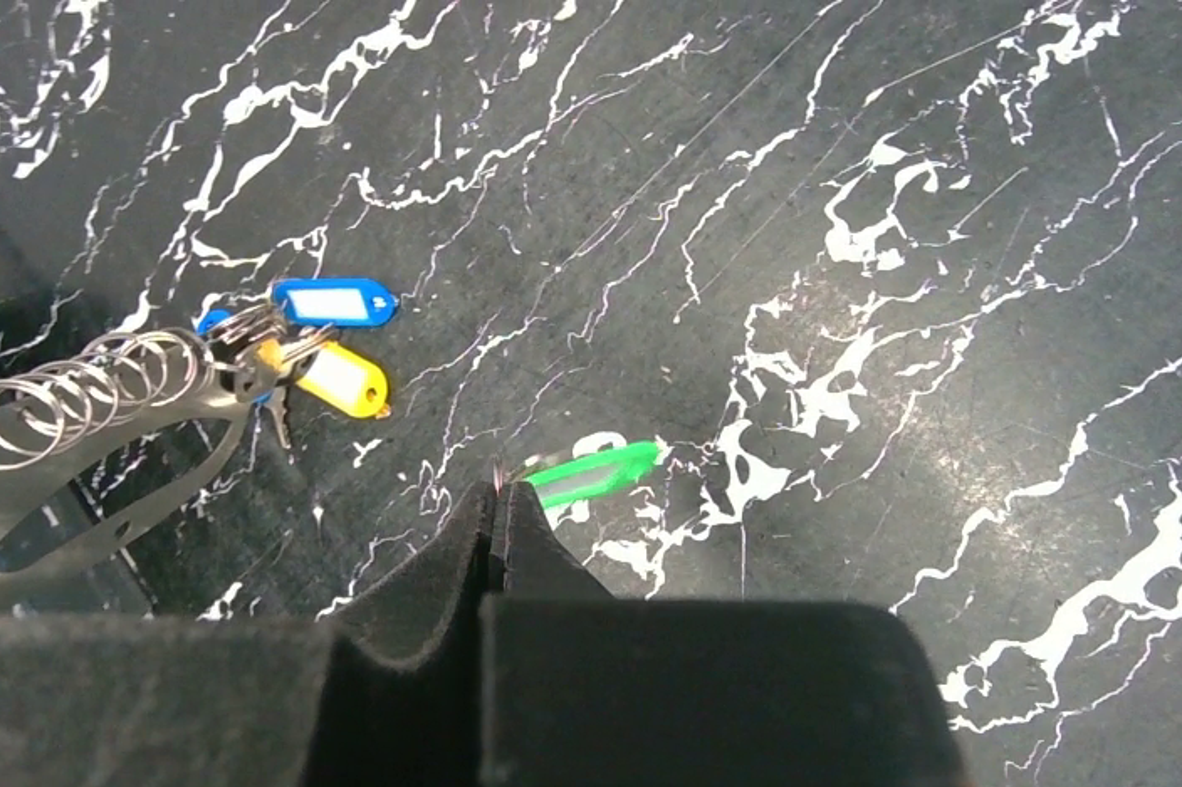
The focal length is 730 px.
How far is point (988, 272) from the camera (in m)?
0.22
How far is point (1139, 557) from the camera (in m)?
0.21
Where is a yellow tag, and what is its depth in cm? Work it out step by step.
Position in the image: (345, 378)
Edges: (313, 362), (385, 403)
Apparent size = √((385 - 313)² + (403 - 362)²) = 83 px
True size ≈ 3.3 cm
Distance from the camera = focal length · true size / apparent size = 730 · 3.3 / 83 = 29.0 cm
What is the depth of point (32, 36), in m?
0.35
